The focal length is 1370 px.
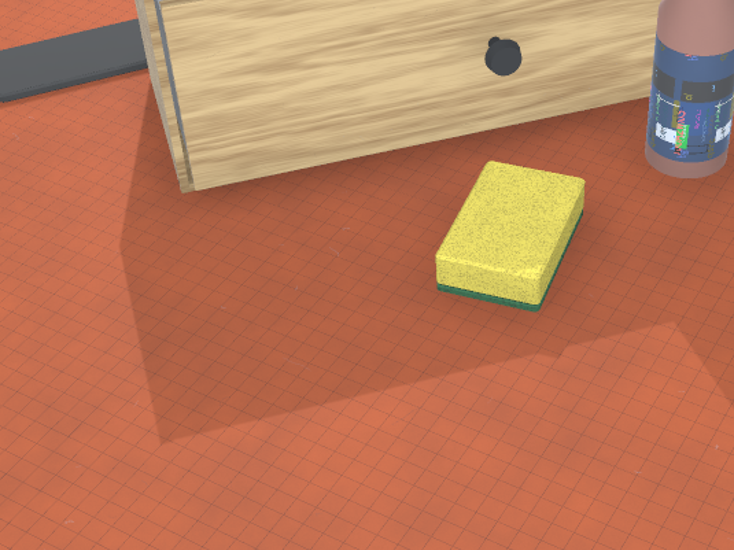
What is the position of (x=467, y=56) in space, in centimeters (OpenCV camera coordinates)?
(7.5, -16.3, 103.1)

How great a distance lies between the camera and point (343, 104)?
103.0 cm

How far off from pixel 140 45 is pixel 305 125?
9.66 inches

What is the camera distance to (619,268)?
96.2 centimetres

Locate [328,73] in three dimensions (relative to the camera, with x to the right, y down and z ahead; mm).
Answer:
(-28, -147, 1009)

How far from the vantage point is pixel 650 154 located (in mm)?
1042

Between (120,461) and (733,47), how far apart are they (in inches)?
19.95

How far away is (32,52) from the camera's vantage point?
1208 millimetres

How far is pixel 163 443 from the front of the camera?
86.5 cm

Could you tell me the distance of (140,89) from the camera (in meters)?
1.17

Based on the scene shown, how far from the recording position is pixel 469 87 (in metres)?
1.05

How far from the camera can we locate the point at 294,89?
3.314 ft

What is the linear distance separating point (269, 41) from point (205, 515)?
1.145 ft

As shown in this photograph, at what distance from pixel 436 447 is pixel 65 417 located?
0.795 feet

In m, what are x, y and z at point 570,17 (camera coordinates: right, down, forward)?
(0.152, -0.193, 1.032)

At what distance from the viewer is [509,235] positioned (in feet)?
3.10

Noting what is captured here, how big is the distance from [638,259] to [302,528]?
0.32m
